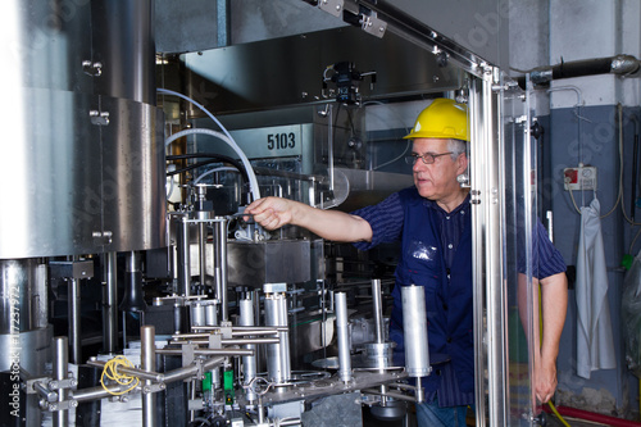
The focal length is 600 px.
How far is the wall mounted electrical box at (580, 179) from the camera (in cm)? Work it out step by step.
Opposite edges: (563, 178), (597, 178)
True size ≈ 19.1 cm
Size in pixels = 597 − 563 = 34 px
Depth = focal length × true size ÷ size in pixels = 600 × 19.1 ÷ 34 = 337.1 cm
